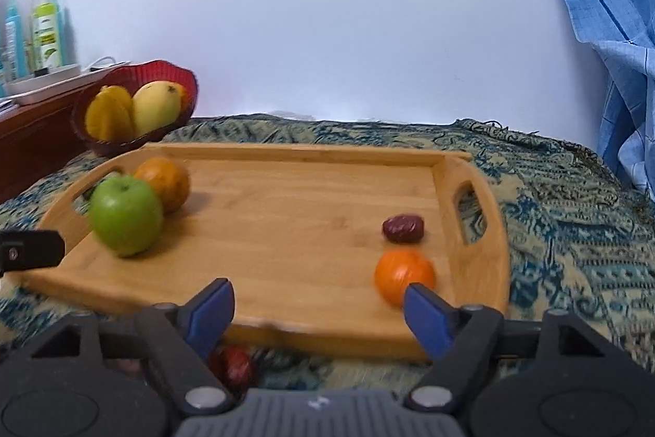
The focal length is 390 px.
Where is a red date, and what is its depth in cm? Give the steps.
Location: (403, 228)
Opposite edges: (381, 229), (424, 229)
Span in the image = 424 - 381 = 43 px
Physical span ≈ 3.2 cm
Depth = focal length · physical span / span in the image = 390 · 3.2 / 43 = 29.0 cm
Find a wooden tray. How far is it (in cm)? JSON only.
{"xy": [299, 220], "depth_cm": 31.9}
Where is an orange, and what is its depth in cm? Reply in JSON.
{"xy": [165, 181], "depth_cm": 30.6}
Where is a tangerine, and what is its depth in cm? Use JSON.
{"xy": [403, 272], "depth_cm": 21.4}
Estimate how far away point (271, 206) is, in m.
0.342
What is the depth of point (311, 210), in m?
0.332
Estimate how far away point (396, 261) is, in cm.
22.1
